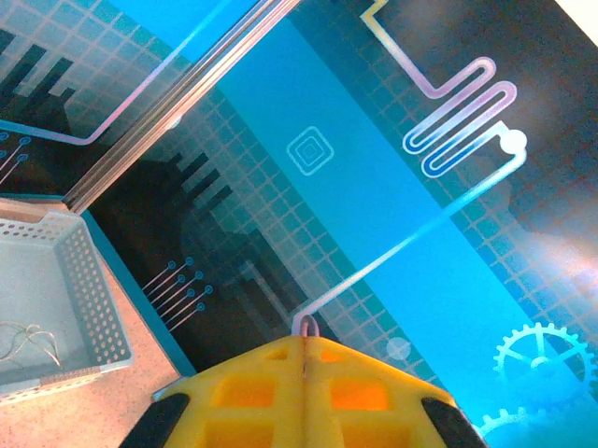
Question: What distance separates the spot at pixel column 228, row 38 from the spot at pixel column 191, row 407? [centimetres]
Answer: 74.5 centimeters

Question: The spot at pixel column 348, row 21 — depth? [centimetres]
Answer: 66.2 centimeters

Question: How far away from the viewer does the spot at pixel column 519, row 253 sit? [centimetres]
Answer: 61.3 centimeters

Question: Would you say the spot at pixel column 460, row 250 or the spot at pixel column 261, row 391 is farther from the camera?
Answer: the spot at pixel column 460, row 250

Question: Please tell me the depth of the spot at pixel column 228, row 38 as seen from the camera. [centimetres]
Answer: 68.9 centimeters

